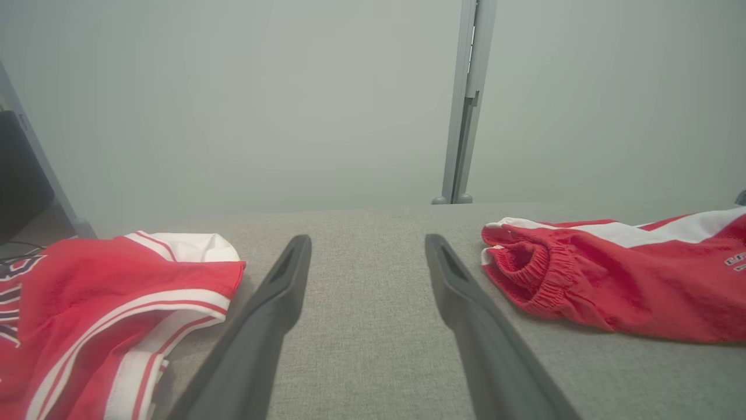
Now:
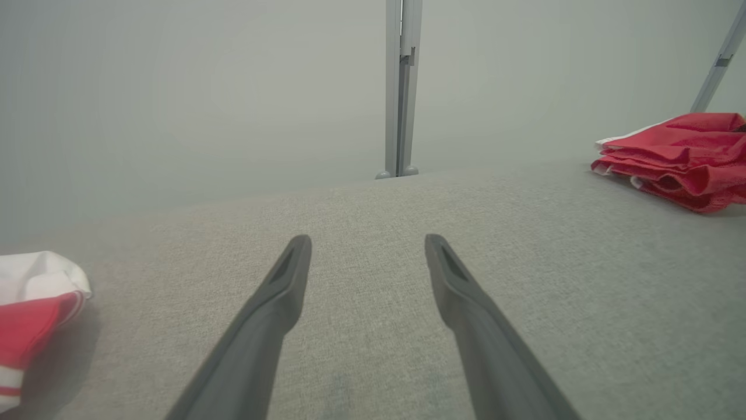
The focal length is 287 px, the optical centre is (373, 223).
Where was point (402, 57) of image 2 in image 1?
[466, 98]
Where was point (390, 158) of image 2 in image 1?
[447, 186]
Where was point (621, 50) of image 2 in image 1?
[686, 98]
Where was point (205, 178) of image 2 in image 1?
[289, 190]
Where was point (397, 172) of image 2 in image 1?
[453, 199]
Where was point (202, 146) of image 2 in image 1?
[292, 164]
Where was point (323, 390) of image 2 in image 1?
[405, 343]
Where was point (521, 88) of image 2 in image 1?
[579, 130]
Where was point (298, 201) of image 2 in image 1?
[375, 217]
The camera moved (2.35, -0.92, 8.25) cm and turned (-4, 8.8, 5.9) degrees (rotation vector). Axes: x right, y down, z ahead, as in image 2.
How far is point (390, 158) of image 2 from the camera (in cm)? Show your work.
Same point in image 1: (447, 186)
Lens distortion: small
Without the rotation = (447, 186) rotated by (4, -8.8, -5.9) degrees = (397, 162)
Disparity in x = 397 - 390 = 7 px, too small to triangulate
Depth ~ 69.3 cm
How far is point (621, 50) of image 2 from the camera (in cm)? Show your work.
Same point in image 1: (686, 98)
Lens distortion: too large to triangulate
Depth ~ 68.3 cm
